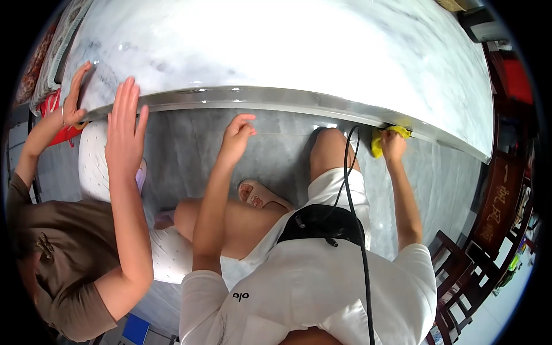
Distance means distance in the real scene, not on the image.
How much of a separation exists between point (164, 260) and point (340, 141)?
0.64 metres

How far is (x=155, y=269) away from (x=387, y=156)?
2.377 ft

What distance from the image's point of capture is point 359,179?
0.49 meters

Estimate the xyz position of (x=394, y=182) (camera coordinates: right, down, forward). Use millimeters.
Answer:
(317, 11, 393)

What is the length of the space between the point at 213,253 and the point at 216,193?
0.464ft

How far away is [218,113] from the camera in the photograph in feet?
2.04

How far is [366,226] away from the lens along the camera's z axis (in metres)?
0.43

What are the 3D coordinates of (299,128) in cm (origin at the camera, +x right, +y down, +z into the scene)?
(9.1, -18.6, 63.8)

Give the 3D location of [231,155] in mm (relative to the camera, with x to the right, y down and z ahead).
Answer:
(-82, -42, 324)

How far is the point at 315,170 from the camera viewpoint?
0.55 m

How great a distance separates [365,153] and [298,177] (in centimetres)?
30.7

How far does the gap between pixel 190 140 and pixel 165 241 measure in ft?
1.36

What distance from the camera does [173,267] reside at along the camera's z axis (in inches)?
14.63

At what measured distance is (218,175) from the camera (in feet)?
1.05

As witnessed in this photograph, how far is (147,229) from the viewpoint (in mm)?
269

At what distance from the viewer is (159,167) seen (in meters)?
0.68

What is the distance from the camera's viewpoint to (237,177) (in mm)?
698
